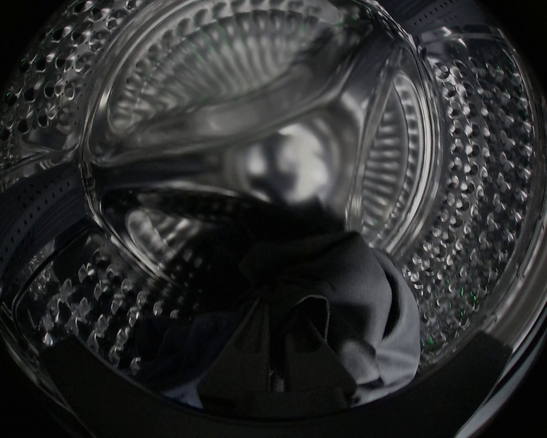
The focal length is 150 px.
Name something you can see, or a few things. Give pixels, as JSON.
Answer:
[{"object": "grey garment", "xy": [364, 296]}, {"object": "steel drum", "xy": [472, 171]}]

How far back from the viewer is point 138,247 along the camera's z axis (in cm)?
15.3

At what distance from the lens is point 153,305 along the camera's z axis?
0.148 m

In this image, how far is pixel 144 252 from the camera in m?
0.159
